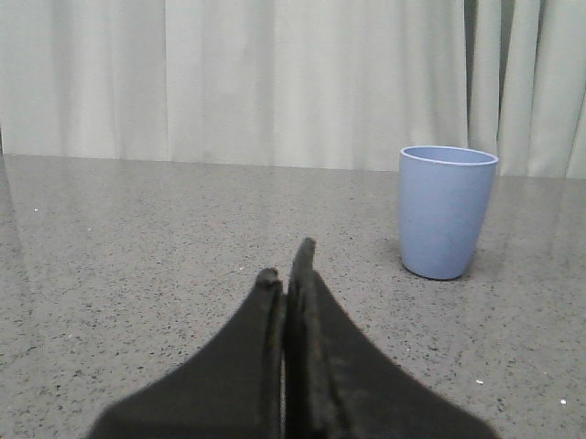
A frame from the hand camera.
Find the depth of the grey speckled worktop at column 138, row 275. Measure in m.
around 0.377 m
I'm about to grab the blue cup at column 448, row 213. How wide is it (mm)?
around 68 mm
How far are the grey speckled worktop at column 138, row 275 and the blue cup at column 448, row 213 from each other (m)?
around 0.260 m
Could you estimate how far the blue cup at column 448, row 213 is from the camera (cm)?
around 36.2 cm
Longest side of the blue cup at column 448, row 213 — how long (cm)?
around 12.2 cm
